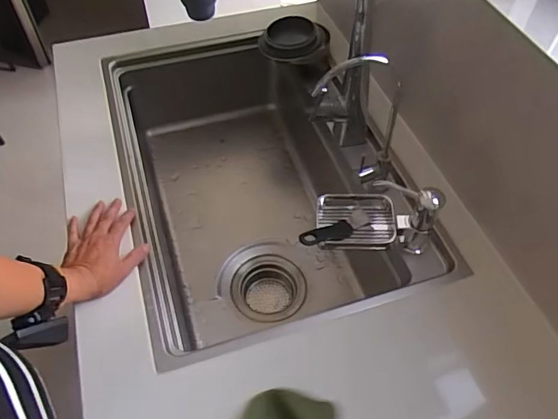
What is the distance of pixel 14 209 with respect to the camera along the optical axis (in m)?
1.787

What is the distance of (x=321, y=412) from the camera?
22.40 inches

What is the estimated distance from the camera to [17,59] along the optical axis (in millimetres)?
2189

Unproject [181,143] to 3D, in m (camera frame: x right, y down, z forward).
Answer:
(-0.226, -0.152, 1.111)

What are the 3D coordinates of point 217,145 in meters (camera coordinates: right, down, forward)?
(-0.142, -0.147, 1.107)

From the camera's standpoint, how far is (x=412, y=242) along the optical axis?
0.753 meters

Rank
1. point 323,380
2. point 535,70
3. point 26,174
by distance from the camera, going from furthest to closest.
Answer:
point 26,174, point 535,70, point 323,380

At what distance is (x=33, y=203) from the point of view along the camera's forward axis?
1.817m

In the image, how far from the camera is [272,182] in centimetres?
107.4

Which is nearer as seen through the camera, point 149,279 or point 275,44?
point 149,279

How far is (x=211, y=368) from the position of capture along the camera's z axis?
24.01 inches

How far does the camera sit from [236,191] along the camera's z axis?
105.0 centimetres

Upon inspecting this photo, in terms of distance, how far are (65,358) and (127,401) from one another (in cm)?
9.4

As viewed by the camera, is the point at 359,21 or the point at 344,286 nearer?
the point at 359,21

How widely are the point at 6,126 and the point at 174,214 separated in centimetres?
152.5

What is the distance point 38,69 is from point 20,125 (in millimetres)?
298

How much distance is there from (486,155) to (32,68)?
6.988 ft

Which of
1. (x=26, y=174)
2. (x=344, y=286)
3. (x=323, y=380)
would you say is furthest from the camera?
(x=26, y=174)

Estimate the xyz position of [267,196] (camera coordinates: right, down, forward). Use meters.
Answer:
(-0.026, -0.028, 1.048)

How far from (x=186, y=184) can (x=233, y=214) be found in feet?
0.432

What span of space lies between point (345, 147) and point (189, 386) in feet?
1.635

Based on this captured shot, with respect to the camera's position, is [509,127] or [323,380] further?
[509,127]

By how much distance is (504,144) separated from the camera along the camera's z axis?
0.769 metres
